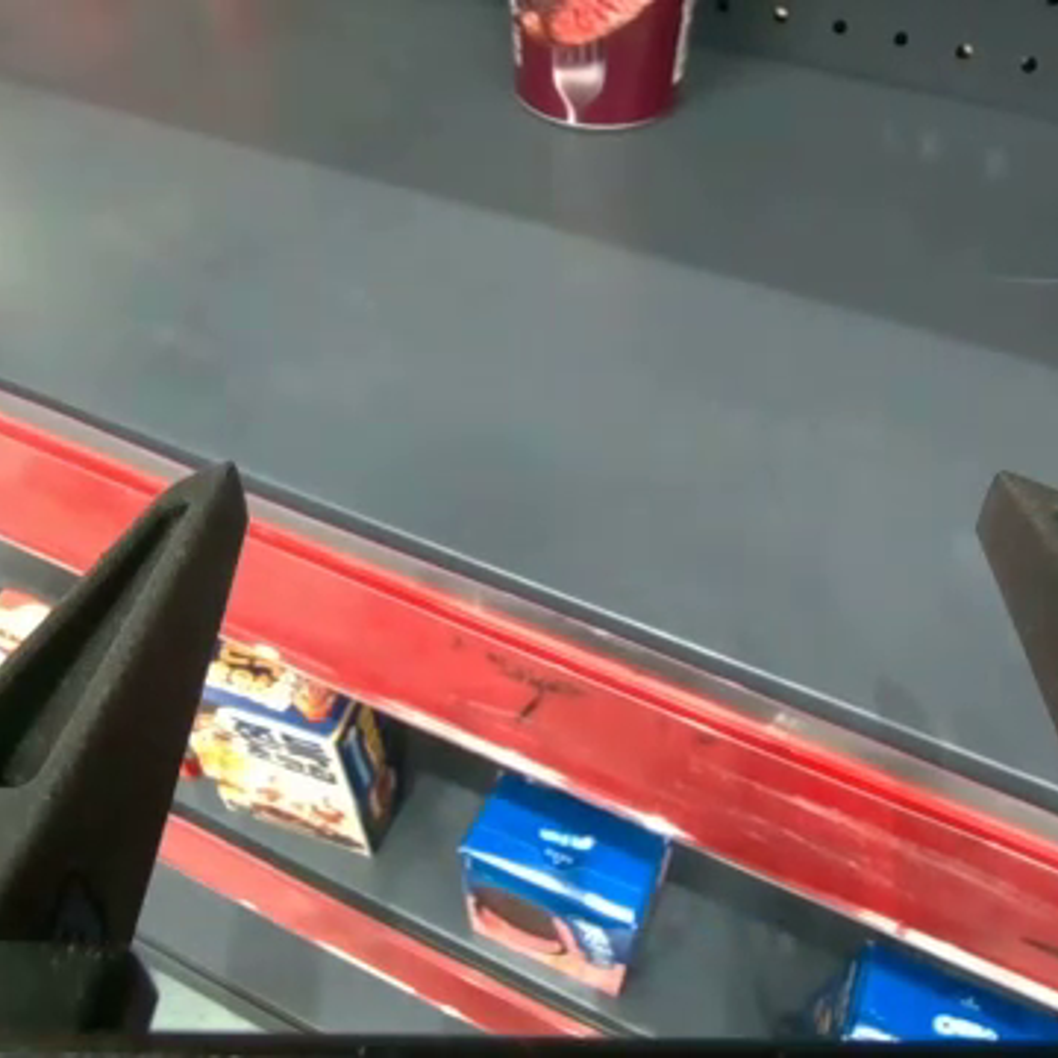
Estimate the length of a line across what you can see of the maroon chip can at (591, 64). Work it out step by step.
Actual size ≈ 6.8 cm
Edges: (515, 64), (683, 64)
Size in the image = 683 − 515 = 168 px
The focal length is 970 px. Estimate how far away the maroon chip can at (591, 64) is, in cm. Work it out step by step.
Distance = focal length × actual size / size in the image = 970 × 6.8 / 168 = 39.3 cm
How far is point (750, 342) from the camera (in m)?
0.317
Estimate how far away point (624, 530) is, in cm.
26.8
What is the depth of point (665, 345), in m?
0.315
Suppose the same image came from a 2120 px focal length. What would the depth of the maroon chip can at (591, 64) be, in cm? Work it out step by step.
Distance = focal length × actual size / size in the image = 2120 × 6.8 / 168 = 85.8 cm
